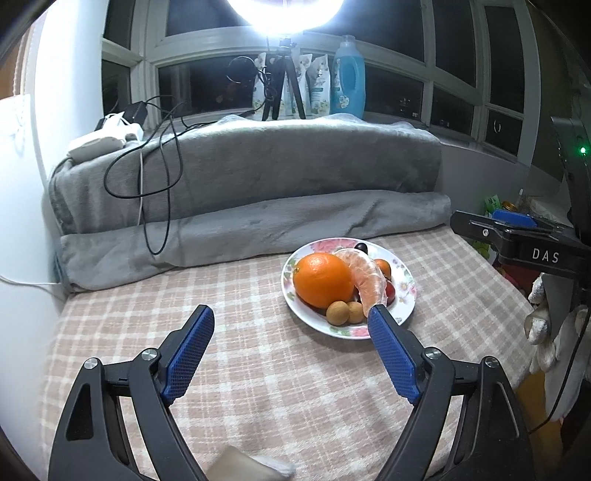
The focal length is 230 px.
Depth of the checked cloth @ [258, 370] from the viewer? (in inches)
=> 8.6
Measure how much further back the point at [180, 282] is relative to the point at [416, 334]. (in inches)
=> 3.0
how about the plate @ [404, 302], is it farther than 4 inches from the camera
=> yes
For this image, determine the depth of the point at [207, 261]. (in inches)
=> 13.7
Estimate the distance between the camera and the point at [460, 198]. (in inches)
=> 20.2
